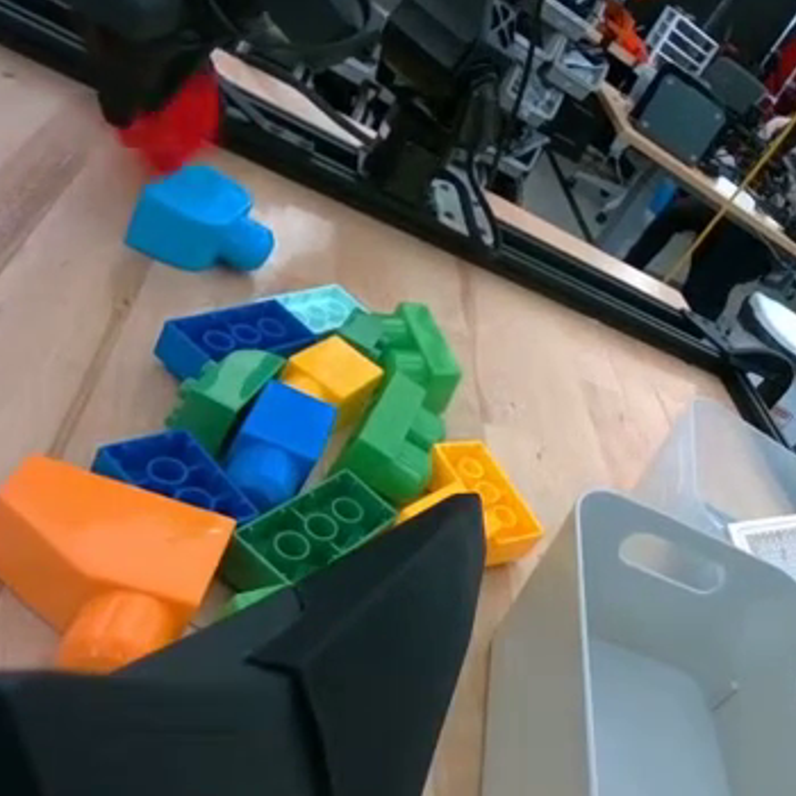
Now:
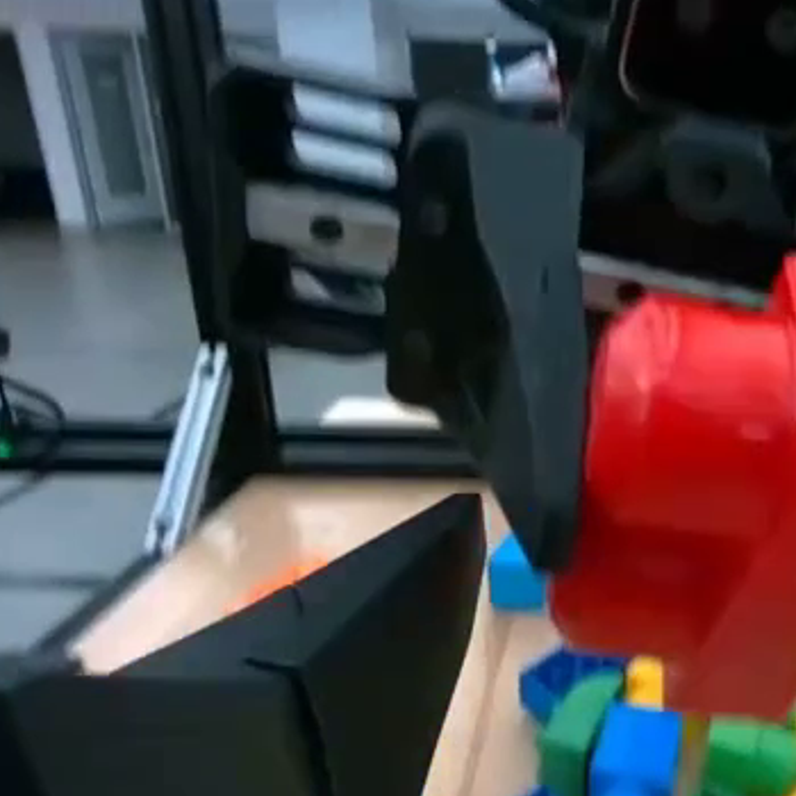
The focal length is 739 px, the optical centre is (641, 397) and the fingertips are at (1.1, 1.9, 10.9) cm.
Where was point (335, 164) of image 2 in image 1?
out of view
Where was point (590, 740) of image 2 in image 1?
[244, 404]
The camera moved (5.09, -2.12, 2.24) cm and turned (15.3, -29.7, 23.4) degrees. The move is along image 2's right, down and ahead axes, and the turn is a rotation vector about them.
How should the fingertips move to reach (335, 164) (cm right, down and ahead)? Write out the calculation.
Same point in image 1: out of view, so can't triangulate
Depth by eye ≈ 14.0 cm
Right of the camera = (x - centre x) * depth / focal length = (335 - 641) * 14.0 / 739 = -5.8 cm
Down from the camera = (y - centre y) * depth / focal length = (164 - 397) * 14.0 / 739 = -4.4 cm
Offset = (right, down, depth) - fingertips = (-5.8, -4.4, 14.0) - (1.1, 1.9, 10.9) = (-6.9, -6.3, 3.1) cm
Would closing now pinch that exact spot? no
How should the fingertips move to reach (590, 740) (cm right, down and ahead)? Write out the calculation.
Same point in image 1: (244, 404)
Lens distortion: small
Without the rotation = (244, 404) rotated by (-15.3, 29.7, -23.4) degrees = (715, 668)
Parallax in x = 715 - 590 = 125 px
Pixels from centre = 715 - 641 = 74 px
Depth = (focal length * move right - pixels from centre * move ahead) / parallax = (739 * 5.09 - 74 * 2.24) / 125 = (3761.51 - 165.76) / 125 = 3595.75 / 125 = 28.8 cm
Right of the camera = (x - centre x) * depth / focal length = (590 - 641) * 28.8 / 739 = -2.0 cm
Down from the camera = (y - centre y) * depth / focal length = (740 - 397) * 28.8 / 739 = 13.4 cm
Offset = (right, down, depth) - fingertips = (-2.0, 13.4, 28.8) - (1.1, 1.9, 10.9) = (-3.1, 11.5, 17.9) cm
Would closing now pinch that exact spot? no
